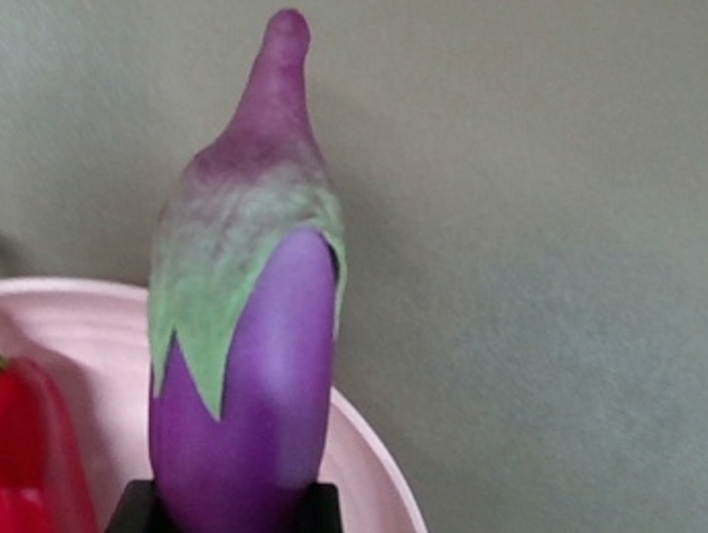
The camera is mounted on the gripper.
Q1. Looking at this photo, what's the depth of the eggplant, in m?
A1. 0.128

